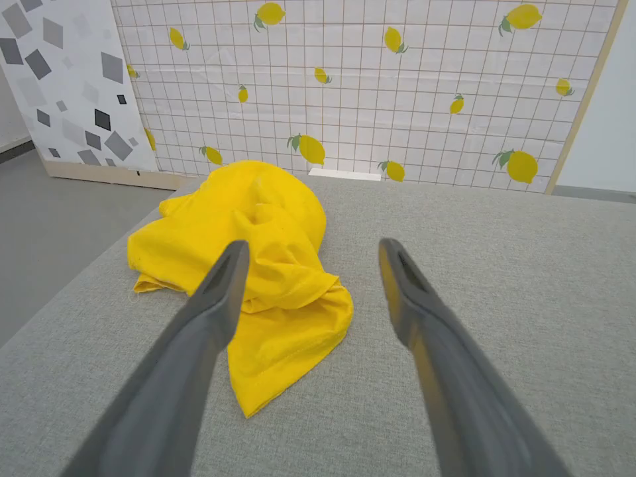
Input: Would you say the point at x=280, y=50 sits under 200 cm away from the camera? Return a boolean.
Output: True
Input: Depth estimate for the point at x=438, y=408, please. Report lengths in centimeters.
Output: 6.7 cm
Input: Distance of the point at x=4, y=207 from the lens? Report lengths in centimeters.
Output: 115.8 cm
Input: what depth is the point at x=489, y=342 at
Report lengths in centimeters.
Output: 24.2 cm
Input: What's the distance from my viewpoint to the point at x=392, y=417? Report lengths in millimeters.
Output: 205 mm
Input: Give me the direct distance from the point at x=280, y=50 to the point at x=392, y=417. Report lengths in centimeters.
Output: 88.2 cm
